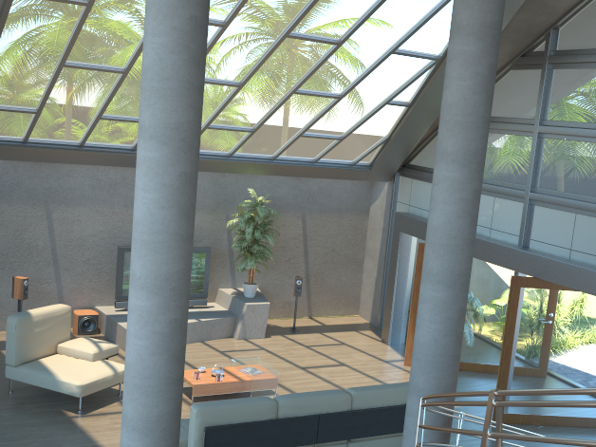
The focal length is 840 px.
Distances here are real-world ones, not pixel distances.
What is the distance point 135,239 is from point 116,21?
15.7 feet

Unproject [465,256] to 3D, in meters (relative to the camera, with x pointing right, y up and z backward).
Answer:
(1.28, -0.25, -6.35)

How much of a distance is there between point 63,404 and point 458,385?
5.65 meters

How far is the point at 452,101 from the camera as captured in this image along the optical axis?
6238mm

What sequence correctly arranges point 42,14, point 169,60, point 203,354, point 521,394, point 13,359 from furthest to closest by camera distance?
point 203,354 → point 13,359 → point 42,14 → point 169,60 → point 521,394

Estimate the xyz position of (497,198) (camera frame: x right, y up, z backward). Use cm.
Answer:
(284, 35, -1186)

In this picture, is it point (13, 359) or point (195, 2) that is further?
point (13, 359)

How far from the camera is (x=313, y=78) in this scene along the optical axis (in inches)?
442

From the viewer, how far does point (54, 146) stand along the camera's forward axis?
11948mm

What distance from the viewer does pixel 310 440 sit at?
8481mm

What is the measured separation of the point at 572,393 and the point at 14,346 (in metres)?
8.96

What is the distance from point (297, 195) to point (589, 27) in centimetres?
646

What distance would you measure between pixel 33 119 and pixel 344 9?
4.34 meters

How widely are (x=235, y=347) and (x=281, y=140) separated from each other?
132 inches

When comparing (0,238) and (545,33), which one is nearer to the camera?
(545,33)

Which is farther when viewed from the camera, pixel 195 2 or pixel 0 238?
pixel 0 238

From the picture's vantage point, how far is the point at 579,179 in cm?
1036

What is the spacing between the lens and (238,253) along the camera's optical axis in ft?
49.0

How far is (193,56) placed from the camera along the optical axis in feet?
16.7

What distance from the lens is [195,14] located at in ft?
16.6

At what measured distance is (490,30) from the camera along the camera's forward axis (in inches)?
241

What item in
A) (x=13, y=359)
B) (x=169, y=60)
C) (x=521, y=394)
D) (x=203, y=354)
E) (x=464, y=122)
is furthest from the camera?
(x=203, y=354)

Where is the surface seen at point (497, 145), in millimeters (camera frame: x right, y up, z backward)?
(2848, 1107, -11935)
